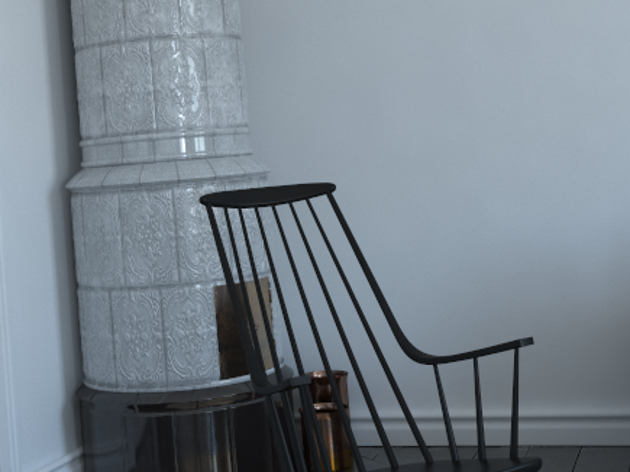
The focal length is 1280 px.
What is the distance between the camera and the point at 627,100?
440 cm

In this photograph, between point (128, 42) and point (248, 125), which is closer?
point (128, 42)

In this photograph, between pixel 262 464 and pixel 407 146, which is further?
pixel 407 146

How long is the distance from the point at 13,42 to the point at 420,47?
4.75 ft

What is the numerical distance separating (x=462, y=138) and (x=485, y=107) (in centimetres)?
14

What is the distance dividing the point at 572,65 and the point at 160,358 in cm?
173

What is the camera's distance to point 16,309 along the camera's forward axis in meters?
4.17

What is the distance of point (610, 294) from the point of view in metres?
4.48

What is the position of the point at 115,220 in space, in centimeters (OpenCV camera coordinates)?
(-67, -5, 424)

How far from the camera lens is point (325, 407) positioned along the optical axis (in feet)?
15.0

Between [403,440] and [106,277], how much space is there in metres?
1.25

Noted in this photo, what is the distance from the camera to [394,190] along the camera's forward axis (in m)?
4.66

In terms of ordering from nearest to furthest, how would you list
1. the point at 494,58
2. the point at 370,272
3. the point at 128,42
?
the point at 370,272 → the point at 128,42 → the point at 494,58

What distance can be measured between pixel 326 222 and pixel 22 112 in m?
1.20

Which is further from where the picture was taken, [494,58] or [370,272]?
[494,58]

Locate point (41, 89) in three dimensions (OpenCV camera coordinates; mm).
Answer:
(-955, -510, 4380)

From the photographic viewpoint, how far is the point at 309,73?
471 cm

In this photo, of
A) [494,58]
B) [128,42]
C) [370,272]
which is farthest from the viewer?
[494,58]

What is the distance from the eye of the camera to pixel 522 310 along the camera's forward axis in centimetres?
457

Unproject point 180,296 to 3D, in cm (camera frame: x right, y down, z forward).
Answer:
(-44, 19, 423)

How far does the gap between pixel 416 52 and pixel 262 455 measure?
1.51 metres

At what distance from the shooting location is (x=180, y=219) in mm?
4214

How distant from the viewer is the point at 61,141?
451cm
